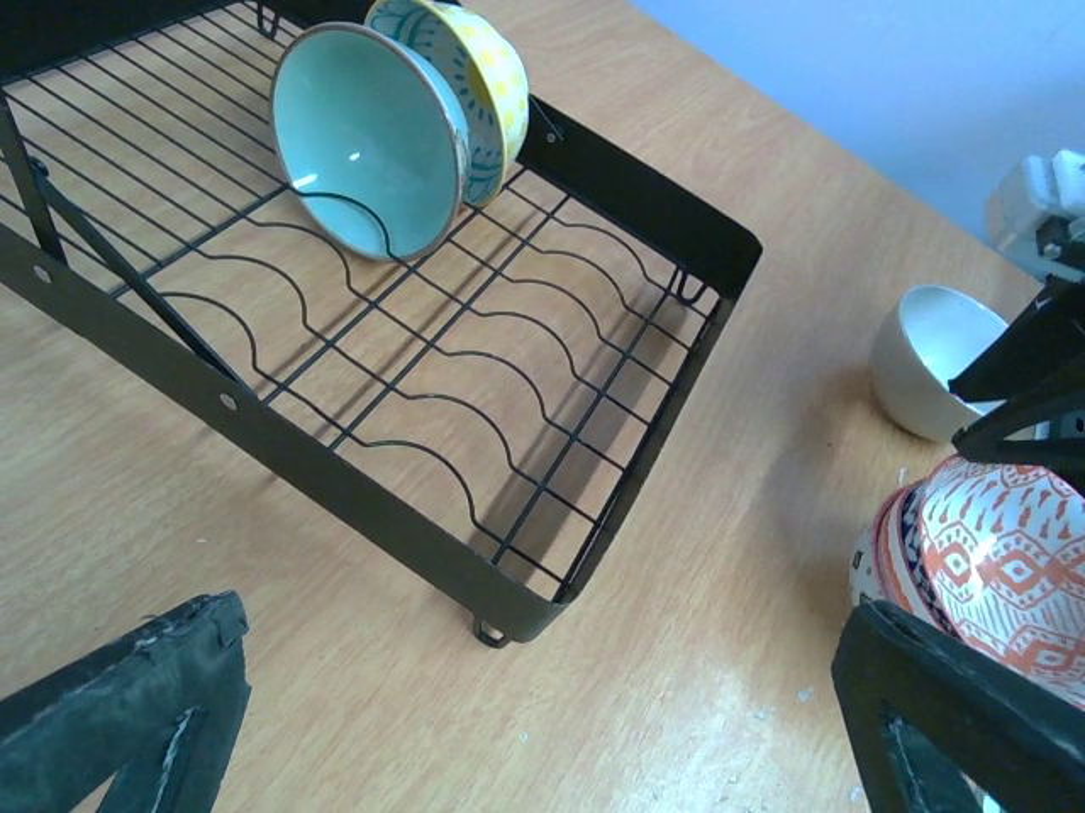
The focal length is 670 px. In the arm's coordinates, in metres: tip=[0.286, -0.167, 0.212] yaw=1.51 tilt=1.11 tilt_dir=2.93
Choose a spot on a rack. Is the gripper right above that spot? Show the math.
Rack: at (477, 398)
Spot straight below the gripper: (389, 788)
Gap right in the picture: about 0.021 m
Gap up in the picture: about 0.186 m
Picture right, in the arm's axes = (cos(yaw), sin(yaw)) = (cos(1.51), sin(1.51)) = (0.061, 0.998)
Picture up, in the arm's axes = (-sin(yaw), cos(yaw)) = (-0.998, 0.061)
Move = gap right * picture right + gap up * picture up = 0.021 * (0.061, 0.998) + 0.186 * (-0.998, 0.061) = (-0.184, 0.032) m
Goal = tip + move = (0.286, -0.167) + (-0.184, 0.032) = (0.102, -0.135) m
Distance to move = sqrt((-0.184)^2 + 0.032^2) = 0.187 m
Lined up (within 0.02 m)? 0.187 >= 0.02, so no
